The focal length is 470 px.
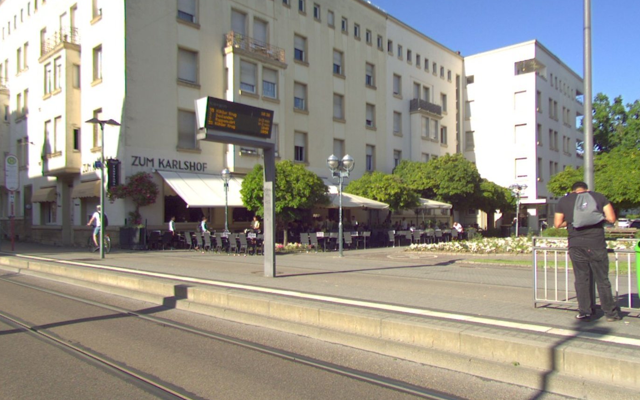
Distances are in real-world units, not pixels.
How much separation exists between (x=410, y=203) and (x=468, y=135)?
81.0ft

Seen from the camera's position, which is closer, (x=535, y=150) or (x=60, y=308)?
(x=60, y=308)

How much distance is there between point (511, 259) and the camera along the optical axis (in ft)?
52.1

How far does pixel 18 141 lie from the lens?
35066mm

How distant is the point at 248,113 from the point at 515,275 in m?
7.49

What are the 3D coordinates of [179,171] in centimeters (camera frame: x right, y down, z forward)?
(-748, -150, 2537)

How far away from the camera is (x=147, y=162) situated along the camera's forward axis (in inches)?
949

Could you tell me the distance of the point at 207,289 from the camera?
8.01 metres

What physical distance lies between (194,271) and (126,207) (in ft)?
43.7

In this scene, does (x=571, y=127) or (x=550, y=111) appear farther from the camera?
(x=571, y=127)

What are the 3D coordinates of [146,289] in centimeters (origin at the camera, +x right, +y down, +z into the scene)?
(-336, 168, 916)

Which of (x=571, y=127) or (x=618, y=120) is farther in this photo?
(x=618, y=120)

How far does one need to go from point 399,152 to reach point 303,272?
3061 cm

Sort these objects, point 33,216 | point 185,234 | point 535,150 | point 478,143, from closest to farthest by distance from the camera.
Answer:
point 185,234 → point 33,216 → point 535,150 → point 478,143

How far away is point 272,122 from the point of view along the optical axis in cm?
1001

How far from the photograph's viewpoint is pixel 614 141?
64.5 metres

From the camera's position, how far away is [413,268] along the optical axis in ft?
43.1

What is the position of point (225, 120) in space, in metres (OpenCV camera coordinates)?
(-1.84, -1.49, 9.21)

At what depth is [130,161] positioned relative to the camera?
23.5 metres

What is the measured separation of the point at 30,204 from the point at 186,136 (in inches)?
632

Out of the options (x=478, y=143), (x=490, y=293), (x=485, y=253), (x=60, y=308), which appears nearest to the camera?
(x=490, y=293)

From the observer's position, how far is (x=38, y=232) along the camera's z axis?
31671 millimetres

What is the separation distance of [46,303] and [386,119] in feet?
110
